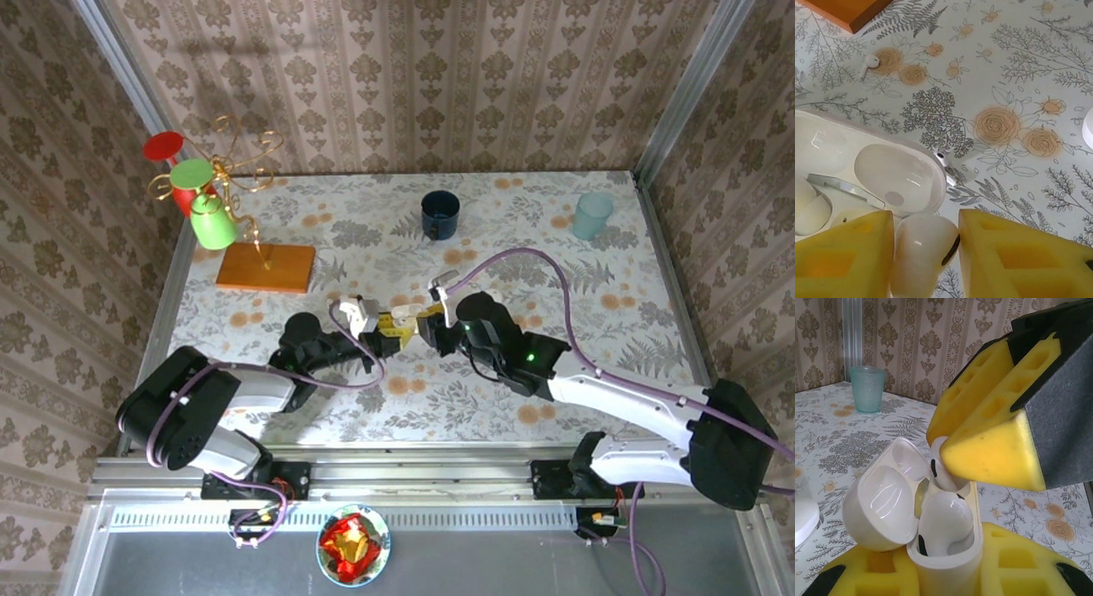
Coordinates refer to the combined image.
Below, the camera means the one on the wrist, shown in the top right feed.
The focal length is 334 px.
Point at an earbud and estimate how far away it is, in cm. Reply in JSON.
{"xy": [921, 254], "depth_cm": 8.3}
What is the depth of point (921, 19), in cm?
40.5
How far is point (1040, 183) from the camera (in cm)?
26.7
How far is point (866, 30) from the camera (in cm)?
41.3
